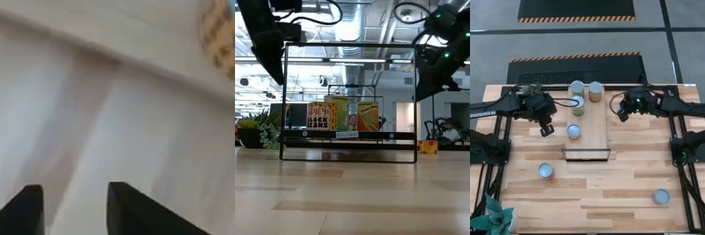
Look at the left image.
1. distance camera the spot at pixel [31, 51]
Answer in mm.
272mm
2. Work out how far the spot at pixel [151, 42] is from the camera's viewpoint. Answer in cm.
22.7cm
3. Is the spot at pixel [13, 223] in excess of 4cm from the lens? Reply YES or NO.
YES
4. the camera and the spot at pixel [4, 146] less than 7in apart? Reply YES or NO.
NO
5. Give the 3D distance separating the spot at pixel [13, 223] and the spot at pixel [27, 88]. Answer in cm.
19.6cm
